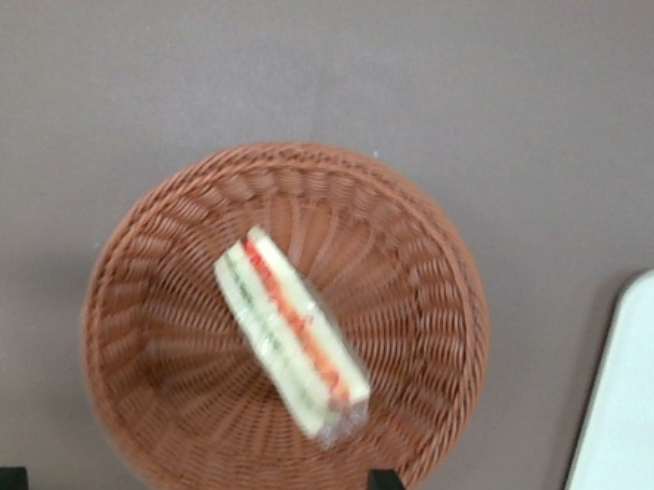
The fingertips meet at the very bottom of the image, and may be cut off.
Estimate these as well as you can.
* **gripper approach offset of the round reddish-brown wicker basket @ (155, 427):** 27.5 centimetres.
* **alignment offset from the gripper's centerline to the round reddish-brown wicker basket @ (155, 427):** Left 5.6 centimetres; down 9.9 centimetres.
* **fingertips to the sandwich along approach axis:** 20.2 centimetres.
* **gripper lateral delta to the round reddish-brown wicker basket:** Left 5.6 centimetres.
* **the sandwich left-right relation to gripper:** Right.
